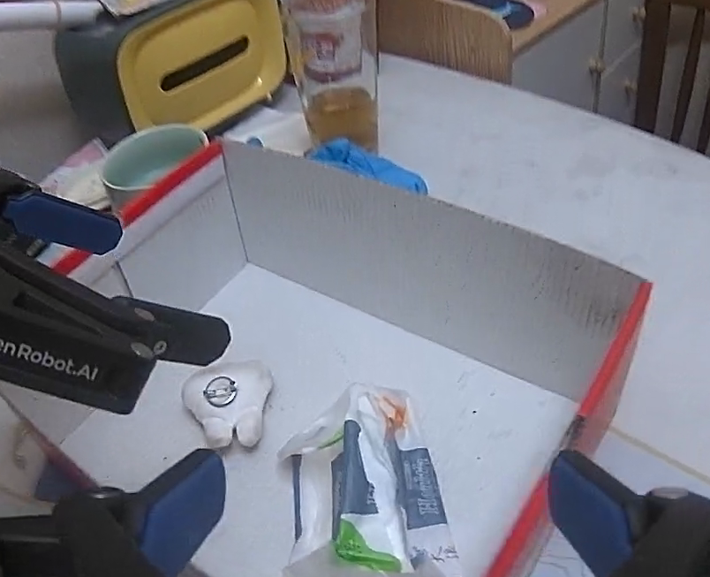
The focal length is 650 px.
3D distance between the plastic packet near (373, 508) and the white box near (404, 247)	6.0 inches
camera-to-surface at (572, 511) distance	4.5 inches
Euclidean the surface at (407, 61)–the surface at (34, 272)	24.1 inches
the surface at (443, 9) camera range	25.8 inches
